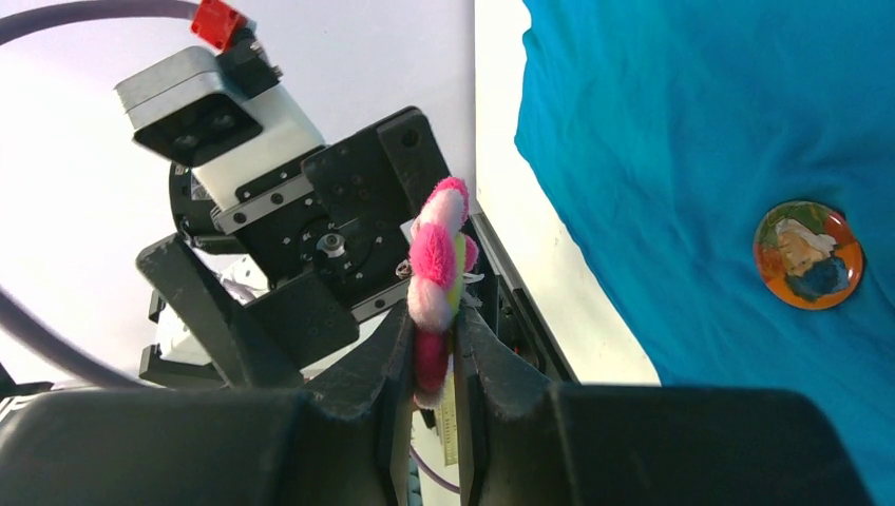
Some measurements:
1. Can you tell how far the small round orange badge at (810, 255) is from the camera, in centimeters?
About 17.5 centimeters.
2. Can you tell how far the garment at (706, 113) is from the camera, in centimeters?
About 22.6 centimeters.
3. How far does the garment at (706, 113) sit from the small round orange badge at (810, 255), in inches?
About 3.5 inches.
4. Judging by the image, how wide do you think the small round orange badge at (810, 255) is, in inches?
About 1.5 inches.
